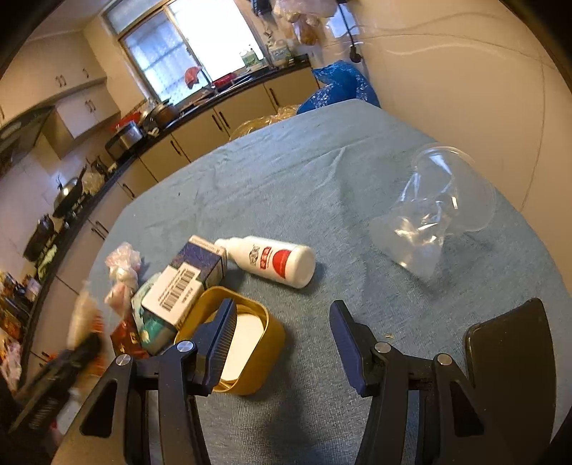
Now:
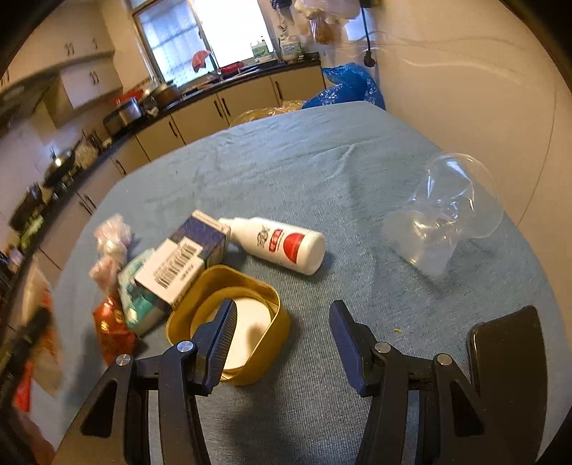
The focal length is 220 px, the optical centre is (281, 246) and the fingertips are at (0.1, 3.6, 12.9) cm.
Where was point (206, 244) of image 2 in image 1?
[203, 267]
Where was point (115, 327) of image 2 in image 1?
[130, 348]
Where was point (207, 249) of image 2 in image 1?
[205, 271]
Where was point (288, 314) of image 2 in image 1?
[282, 327]
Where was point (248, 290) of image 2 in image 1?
[244, 307]
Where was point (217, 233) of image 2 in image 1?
[213, 256]
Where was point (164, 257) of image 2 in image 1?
[166, 283]
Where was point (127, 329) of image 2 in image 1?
[141, 349]
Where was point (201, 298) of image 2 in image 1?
[202, 318]
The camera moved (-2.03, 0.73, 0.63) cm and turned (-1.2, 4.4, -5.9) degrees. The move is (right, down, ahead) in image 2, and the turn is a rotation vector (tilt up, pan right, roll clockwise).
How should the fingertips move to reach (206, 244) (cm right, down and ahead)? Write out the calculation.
In image 1: (203, 267)
Lens distortion: small
Corrected for the turn = (203, 267) rotated by (1.2, -4.4, 5.9) degrees = (182, 254)
Shift in x = 182 − 206 = -24 px
Pixels from centre = 182 − 281 = -99 px
Depth = (focal length × move right − pixels from centre × move ahead) ÷ shift = (220 × (-2.03) − (-99) × 0.63) ÷ (-24) = (-446.6 − (-62.37)) ÷ (-24) = -384.23 ÷ (-24) = 16.0 cm
Right of the camera ≈ -5.8 cm
Down from the camera ≈ -0.2 cm
Offset = (right, down, depth) − fingertips = (-5.8, -0.2, 16.0) − (0.1, 3.6, 12.9) = (-5.9, -3.8, 3.1) cm
Would the fingertips close on that exact spot? no
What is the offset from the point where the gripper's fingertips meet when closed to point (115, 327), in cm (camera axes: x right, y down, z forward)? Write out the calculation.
In image 1: (130, 348)
Lens distortion: too large to triangulate
Estimated depth ≈ 13.6 cm
Right of the camera ≈ -14.0 cm
Down from the camera ≈ 6.8 cm
Offset = (right, down, depth) − fingertips = (-14.0, 6.8, 13.6) − (0.1, 3.6, 12.9) = (-14.1, 3.2, 0.7) cm
Would the fingertips close on that exact spot? no
